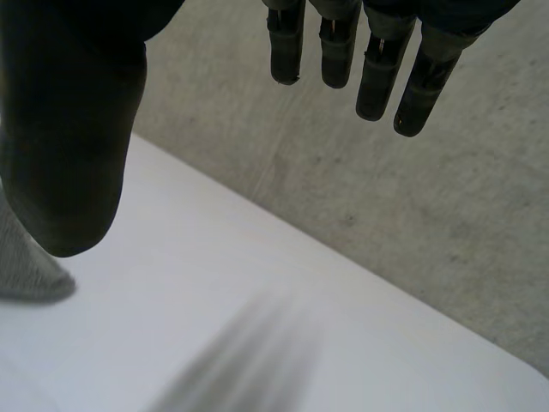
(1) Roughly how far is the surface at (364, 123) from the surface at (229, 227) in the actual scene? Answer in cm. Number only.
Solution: 32.1
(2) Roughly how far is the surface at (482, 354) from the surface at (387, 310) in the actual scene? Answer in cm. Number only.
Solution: 17.9
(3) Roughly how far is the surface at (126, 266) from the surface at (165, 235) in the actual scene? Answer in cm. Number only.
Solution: 9.2
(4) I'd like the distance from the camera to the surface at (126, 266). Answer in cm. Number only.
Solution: 43.3
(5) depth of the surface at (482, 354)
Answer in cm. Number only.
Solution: 57.5
